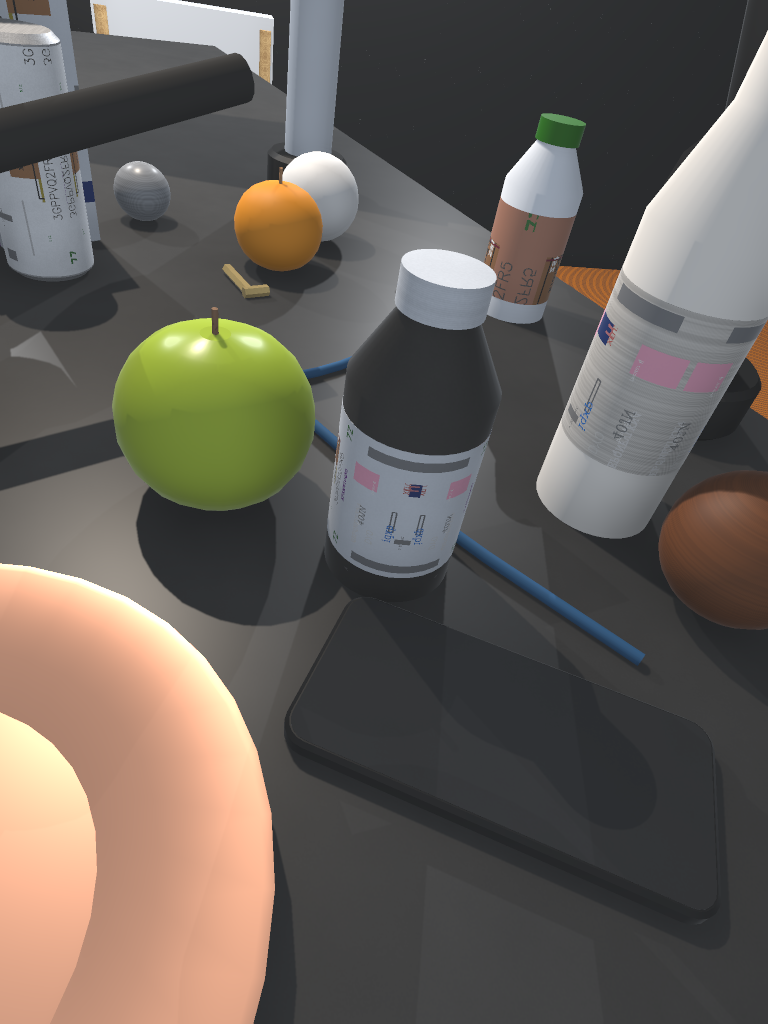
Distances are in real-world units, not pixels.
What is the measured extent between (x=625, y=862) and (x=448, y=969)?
61mm

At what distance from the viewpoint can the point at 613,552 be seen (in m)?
0.305

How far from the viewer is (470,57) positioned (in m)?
2.386

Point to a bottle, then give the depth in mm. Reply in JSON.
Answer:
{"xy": [535, 221], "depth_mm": 434}

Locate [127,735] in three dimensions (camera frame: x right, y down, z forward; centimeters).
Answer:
(-7.8, 6.8, 19.4)

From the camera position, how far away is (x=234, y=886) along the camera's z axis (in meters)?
0.163

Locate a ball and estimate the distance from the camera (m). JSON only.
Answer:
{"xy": [326, 189], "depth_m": 0.497}

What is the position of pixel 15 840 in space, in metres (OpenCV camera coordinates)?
(-0.101, 0.090, 0.174)

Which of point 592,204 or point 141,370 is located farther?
point 592,204

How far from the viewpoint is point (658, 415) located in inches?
10.44

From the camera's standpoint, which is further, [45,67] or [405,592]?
[45,67]

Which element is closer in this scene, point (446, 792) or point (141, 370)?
point (446, 792)

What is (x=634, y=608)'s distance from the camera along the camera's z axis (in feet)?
0.918

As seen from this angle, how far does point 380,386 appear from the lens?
204mm

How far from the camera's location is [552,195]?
0.423m

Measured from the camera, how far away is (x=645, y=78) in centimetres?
257.2

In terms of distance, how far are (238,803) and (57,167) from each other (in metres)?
0.385

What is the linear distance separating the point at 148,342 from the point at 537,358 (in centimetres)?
28.3

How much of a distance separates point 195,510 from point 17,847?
14.5cm
